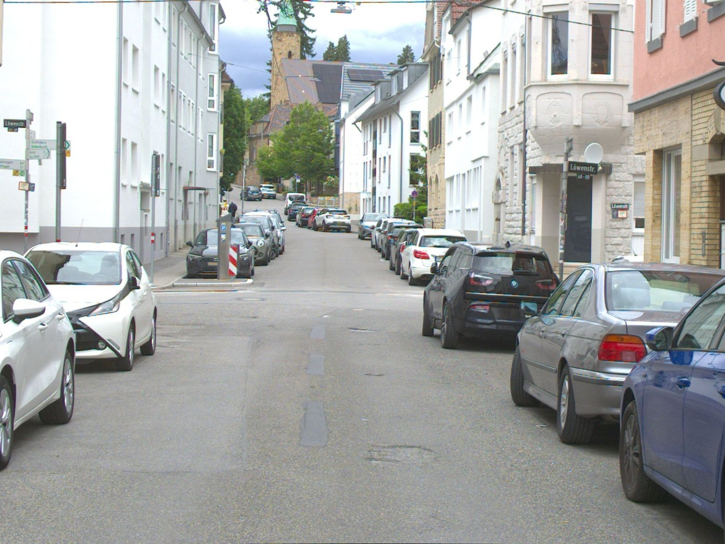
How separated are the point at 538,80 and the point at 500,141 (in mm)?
9052

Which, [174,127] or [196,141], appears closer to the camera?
[174,127]

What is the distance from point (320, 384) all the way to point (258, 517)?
7581 mm

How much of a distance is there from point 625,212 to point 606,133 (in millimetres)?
2134

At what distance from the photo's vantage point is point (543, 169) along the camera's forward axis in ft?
148

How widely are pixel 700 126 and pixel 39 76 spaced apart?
70.8 feet

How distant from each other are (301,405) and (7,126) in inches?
1109

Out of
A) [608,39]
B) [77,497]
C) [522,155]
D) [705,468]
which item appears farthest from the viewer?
[522,155]

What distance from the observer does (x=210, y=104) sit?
2680 inches

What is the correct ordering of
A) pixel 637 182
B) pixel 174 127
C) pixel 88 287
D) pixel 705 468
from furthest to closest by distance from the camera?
pixel 174 127, pixel 637 182, pixel 88 287, pixel 705 468

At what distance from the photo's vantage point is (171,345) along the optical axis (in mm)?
21729

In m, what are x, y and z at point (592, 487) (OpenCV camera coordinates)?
(1.49, 1.38, 10.03)

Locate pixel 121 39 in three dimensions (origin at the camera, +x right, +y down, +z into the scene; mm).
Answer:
(-6379, -6113, 41082)

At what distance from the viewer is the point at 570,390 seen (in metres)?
12.3

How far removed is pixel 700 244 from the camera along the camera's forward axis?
79.1ft

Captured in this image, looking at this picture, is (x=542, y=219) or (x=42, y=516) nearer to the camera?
(x=42, y=516)

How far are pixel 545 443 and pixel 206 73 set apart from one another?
55.1m

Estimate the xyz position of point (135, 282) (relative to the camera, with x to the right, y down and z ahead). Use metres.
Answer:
(-2.64, 0.13, 18.09)

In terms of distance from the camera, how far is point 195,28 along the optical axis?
61.5m

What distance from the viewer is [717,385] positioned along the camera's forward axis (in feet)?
24.4

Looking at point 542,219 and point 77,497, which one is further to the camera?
point 542,219

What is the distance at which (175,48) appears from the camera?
173ft

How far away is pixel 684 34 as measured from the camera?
998 inches
